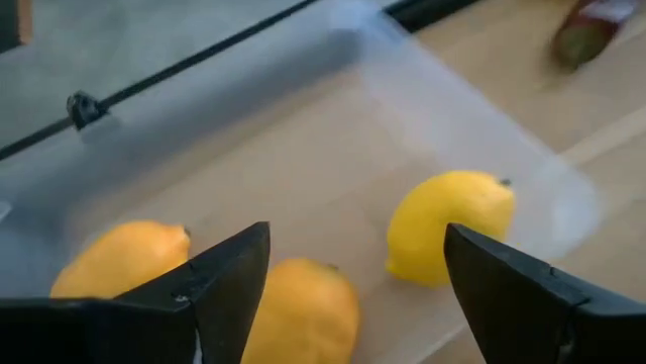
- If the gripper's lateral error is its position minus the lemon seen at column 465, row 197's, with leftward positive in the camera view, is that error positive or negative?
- positive
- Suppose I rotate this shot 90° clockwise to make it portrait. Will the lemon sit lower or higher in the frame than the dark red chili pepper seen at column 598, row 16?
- higher
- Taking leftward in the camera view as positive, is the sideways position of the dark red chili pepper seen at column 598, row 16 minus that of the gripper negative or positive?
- negative
